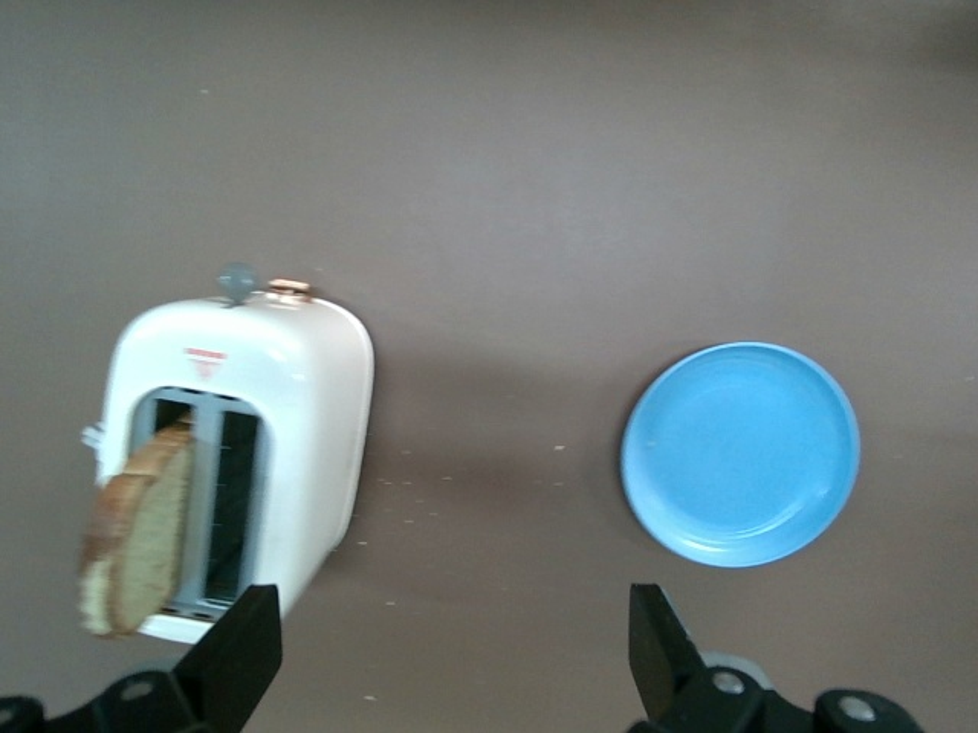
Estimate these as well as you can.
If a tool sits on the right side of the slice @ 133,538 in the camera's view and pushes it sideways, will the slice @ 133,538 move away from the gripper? yes
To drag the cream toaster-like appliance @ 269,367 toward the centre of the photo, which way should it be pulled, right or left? right
